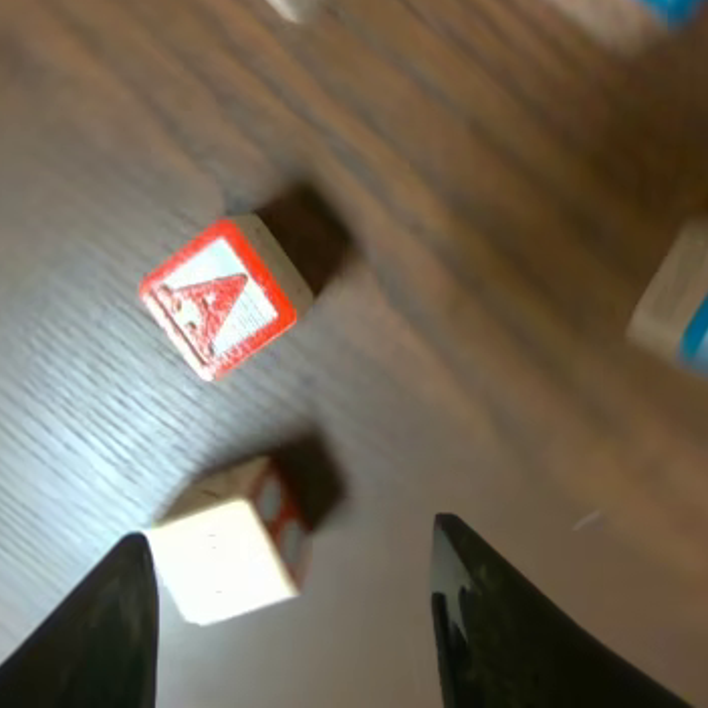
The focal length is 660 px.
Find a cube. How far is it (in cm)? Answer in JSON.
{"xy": [228, 539], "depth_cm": 16.7}
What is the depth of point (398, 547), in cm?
18.9
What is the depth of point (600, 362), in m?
0.17
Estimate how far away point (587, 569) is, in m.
0.18
